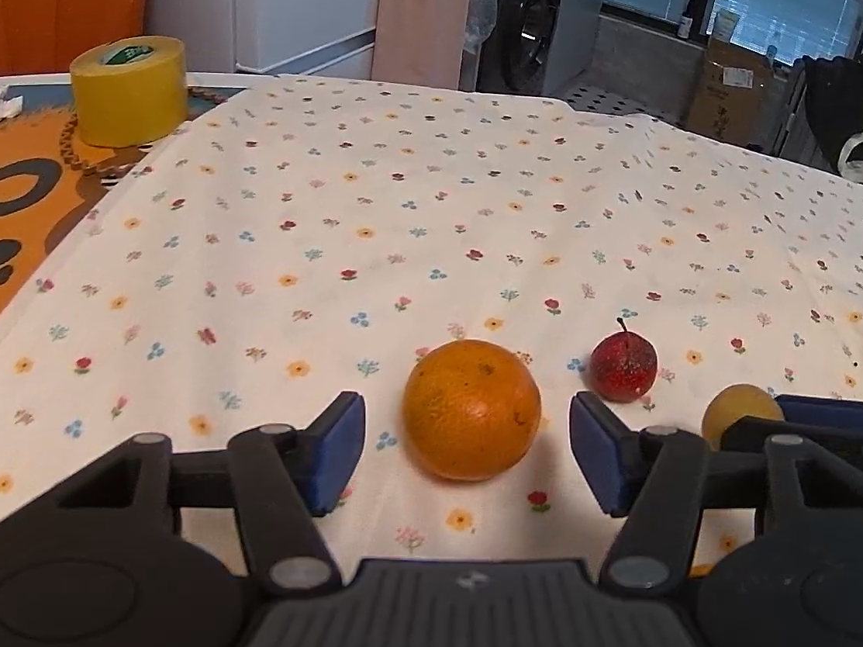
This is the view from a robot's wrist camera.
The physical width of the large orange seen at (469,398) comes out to 40 mm.
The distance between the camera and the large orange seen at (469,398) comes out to 158 mm.
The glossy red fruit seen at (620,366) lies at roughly 200 mm from the camera.
